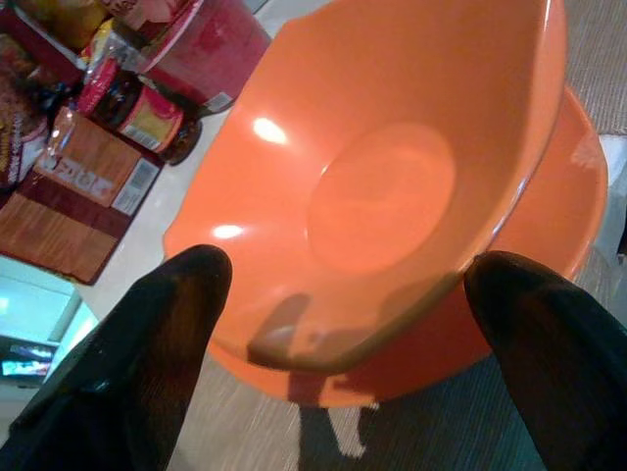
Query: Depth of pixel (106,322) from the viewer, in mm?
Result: Approx. 65mm
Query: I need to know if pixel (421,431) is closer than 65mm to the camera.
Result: No
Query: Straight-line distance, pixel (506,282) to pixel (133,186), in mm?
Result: Approx. 447mm
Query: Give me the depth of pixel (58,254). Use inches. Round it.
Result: Approx. 17in
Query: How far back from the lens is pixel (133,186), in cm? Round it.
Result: Approx. 45cm
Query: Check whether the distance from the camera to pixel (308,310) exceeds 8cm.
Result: Yes
